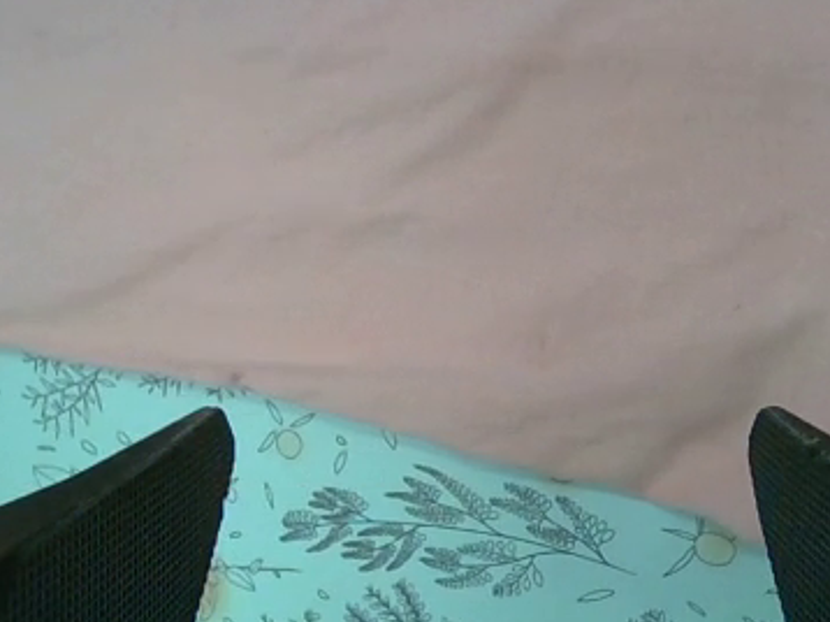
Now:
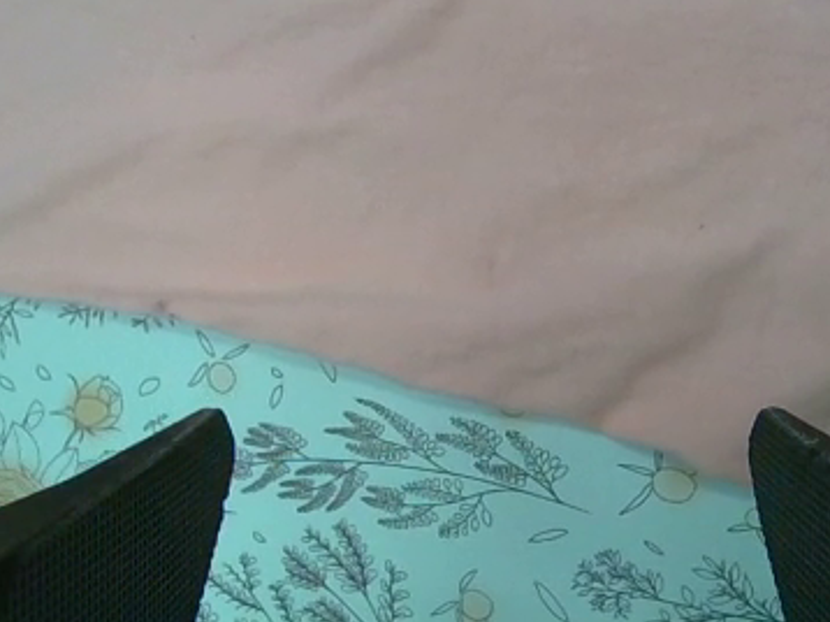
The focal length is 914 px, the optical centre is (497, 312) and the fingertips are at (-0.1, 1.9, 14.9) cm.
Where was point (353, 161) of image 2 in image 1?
[414, 246]
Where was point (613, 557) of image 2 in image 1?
[657, 616]
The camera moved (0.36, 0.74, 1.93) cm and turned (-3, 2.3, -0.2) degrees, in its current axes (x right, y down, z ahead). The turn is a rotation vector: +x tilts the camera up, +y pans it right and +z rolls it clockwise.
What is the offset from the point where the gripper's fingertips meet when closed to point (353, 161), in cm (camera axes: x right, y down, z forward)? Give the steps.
In image 1: (414, 246)
Lens distortion: small
Corrected for the turn = (414, 246) rotated by (3, -2.3, 0.2) degrees = (377, 197)
Disparity in y = 197 − 161 = 36 px
Pixels from centre = 197 − 312 = -115 px
Depth = (focal length × move down − pixels from centre × move ahead) / disparity = (914 × 0.74 − (-115) × 1.93) / 36 = (676.36 − (-221.95)) / 36 = 898.31 / 36 = 25.0 cm
Right of the camera = (x − centre x) × depth / focal length = (353 − 497) × 25.0 / 914 = -3.9 cm
Down from the camera = (y − centre y) × depth / focal length = (161 − 312) × 25.0 / 914 = -4.1 cm
Offset = (right, down, depth) − fingertips = (-3.9, -4.1, 25.0) − (-0.1, 1.9, 14.9) = (-3.8, -6.0, 10.1) cm
Between the fingers? no
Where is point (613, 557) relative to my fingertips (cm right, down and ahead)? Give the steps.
In image 1: (657, 616)
Lens distortion: small
Corrected for the turn = (657, 616) rotated by (3, -2.3, 0.2) degrees = (616, 563)
Disparity in y = 563 − 557 = 6 px, too small to triangulate
Estimated depth ≈ 24.0 cm
Right of the camera = (x − centre x) × depth / focal length = (613 − 497) × 24.0 / 914 = 3.0 cm
Down from the camera = (y − centre y) × depth / focal length = (557 − 312) × 24.0 / 914 = 6.4 cm
Offset = (right, down, depth) − fingertips = (3.0, 6.4, 24.0) − (-0.1, 1.9, 14.9) = (3.1, 4.5, 9.1) cm
Between the fingers? no
